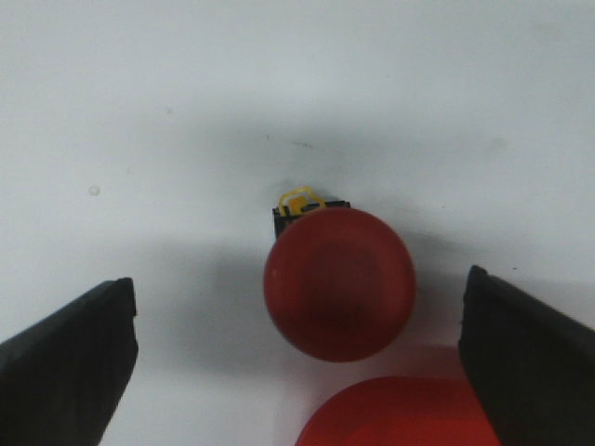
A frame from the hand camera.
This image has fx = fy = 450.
Guess how far pixel (41, 117) is from the lens. Tell me briefly.
Looking through the camera, pixel (41, 117) is about 18.1 centimeters away.

Find the depth of pixel (13, 208). Tell me briefly.
Pixel (13, 208) has a depth from the camera of 18.1 centimeters.

Measure the straight-line distance from pixel (13, 208) to pixel (224, 124). Tell me briefly.
The straight-line distance between pixel (13, 208) and pixel (224, 124) is 8.9 centimeters.

How far is pixel (224, 124) beyond pixel (467, 371) as seen from the camera? Use a full sentence.
From the viewpoint, pixel (224, 124) is farther than pixel (467, 371) by approximately 7.8 centimeters.

Looking at this photo, what's the depth of pixel (486, 229)? Tell me briefly.
The camera's distance to pixel (486, 229) comes out to 19.3 centimeters.

Estimate depth: pixel (148, 281). Tell me briefly.
Pixel (148, 281) appears at a camera distance of 18.4 centimeters.

please estimate depth for pixel (258, 154)
Tell me briefly.
From the lens, pixel (258, 154) is about 18.7 centimeters away.

